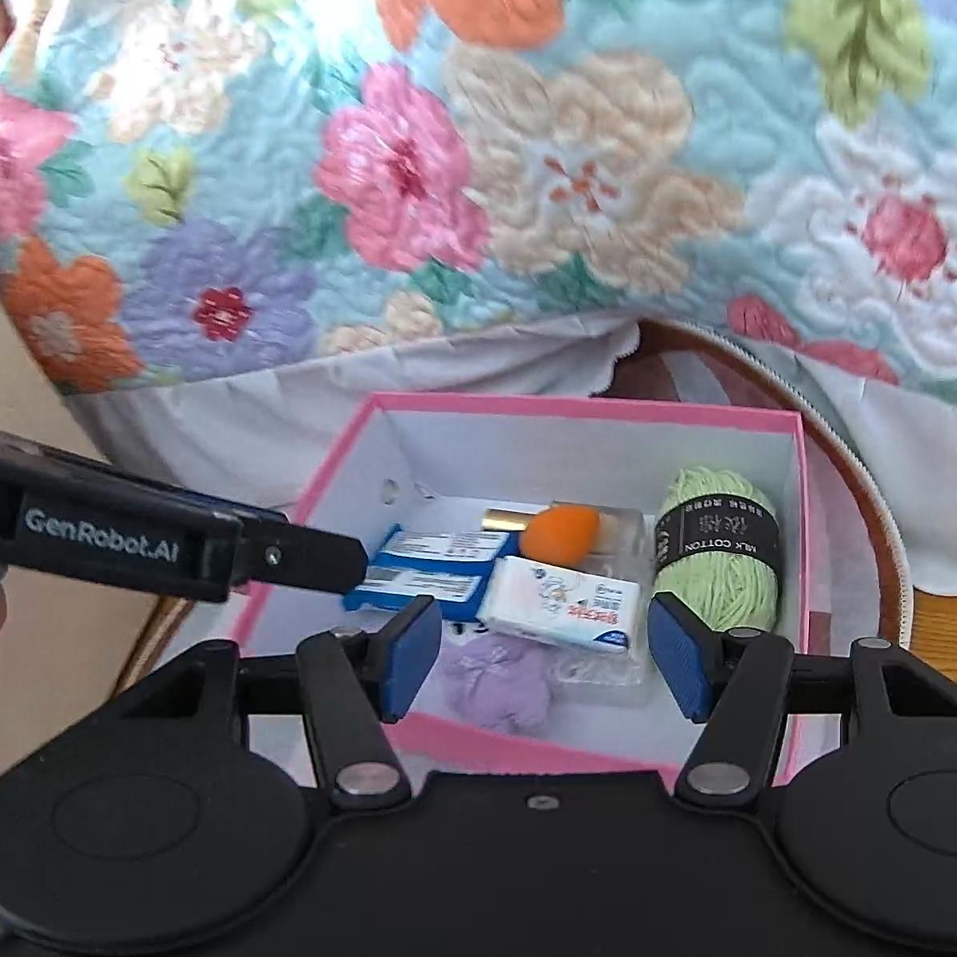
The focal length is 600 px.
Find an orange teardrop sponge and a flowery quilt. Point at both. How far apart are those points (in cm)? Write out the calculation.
Orange teardrop sponge: pixel (560, 534), depth ≈ 35.3 cm
Flowery quilt: pixel (900, 154), depth ≈ 17.5 cm
Gap in the image plane ≈ 20.5 cm
Depth gap = 35.3 - 17.5 = 17.8 cm
Total distance = √(gap in the image plane² + depth gap²) = √(20.5² + 17.8²) = 27.1 cm
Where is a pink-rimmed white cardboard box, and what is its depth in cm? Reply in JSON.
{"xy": [419, 458], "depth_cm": 42.9}
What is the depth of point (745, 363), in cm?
32.4
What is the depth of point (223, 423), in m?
0.440
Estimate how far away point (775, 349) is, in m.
0.311
